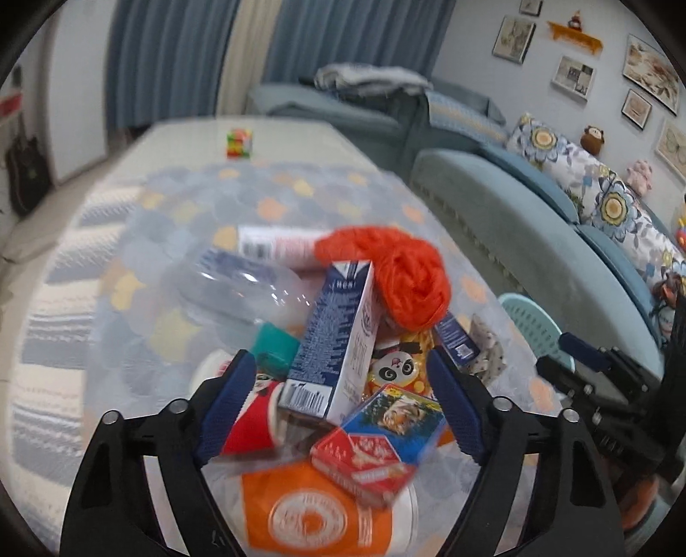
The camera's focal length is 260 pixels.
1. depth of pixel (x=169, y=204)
0.333 metres
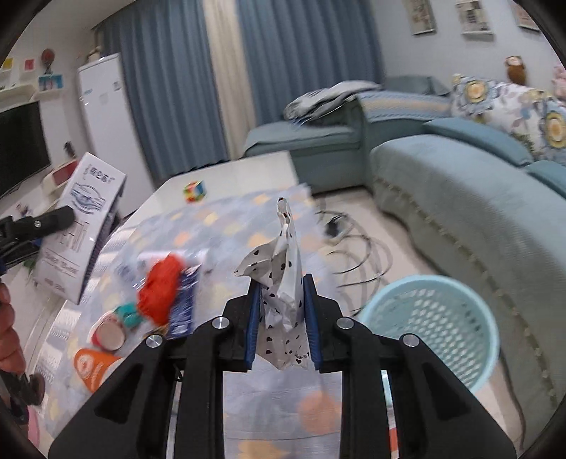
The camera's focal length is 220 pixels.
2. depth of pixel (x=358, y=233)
1.038 metres
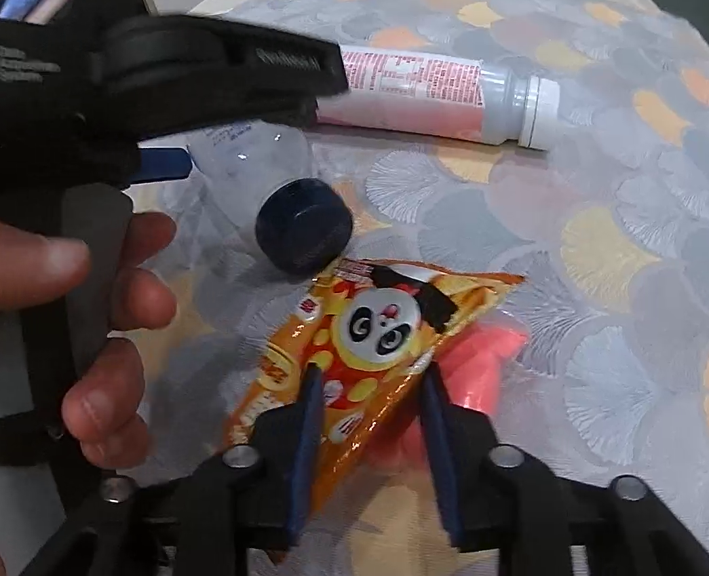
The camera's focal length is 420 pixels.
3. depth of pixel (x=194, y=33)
0.078 metres
